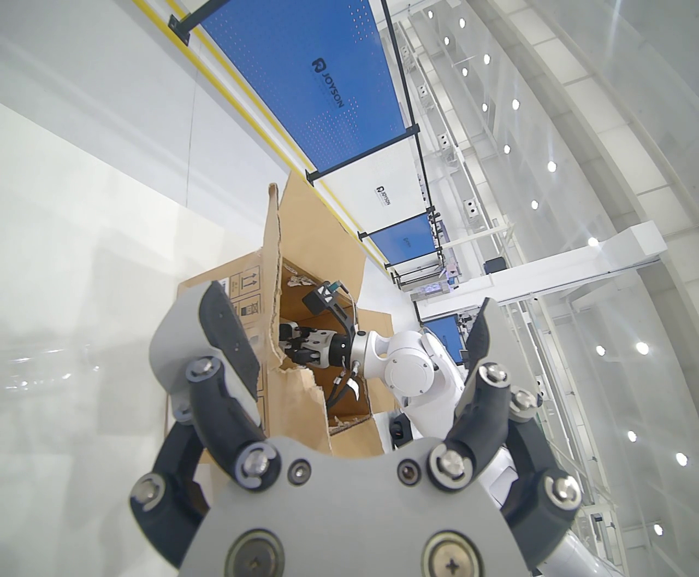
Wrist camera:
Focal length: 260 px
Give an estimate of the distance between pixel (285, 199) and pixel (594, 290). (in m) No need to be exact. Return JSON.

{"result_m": 9.2}

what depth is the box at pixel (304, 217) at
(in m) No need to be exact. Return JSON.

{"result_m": 0.4}

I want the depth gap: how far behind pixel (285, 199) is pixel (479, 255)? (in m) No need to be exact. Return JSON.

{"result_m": 7.1}

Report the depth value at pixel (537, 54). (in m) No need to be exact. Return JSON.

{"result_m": 6.1}

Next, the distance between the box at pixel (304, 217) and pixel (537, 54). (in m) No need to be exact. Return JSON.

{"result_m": 9.4}

